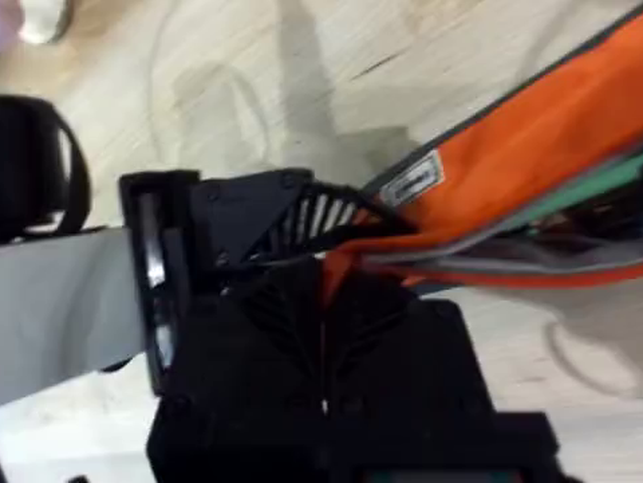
- How far does the camera sit from point (569, 42) in millimetres? No need to be exact. Return JSON.
- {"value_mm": 242}
- Of point (28, 109) and point (299, 82), is the latter farther from the camera? Return JSON.
- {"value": true}
- Point (299, 82) is how far from point (56, 305) in millimetres? No need to be exact. Return JSON.
- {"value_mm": 209}
- So how far away from us is point (56, 305) in this picture in millimetres? No need to be exact. Return JSON.
- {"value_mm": 190}
- quick q: point (347, 444) farther from cam than point (74, 54)? Return JSON.
- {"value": false}
- What's the camera depth reading for point (382, 149) in millimetres? No need to be exact. Return JSON.
- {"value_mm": 308}
- What is the Euclidean distance between point (347, 444) and point (382, 149) in millimetres? No need to be exact. Return JSON.
- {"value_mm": 235}
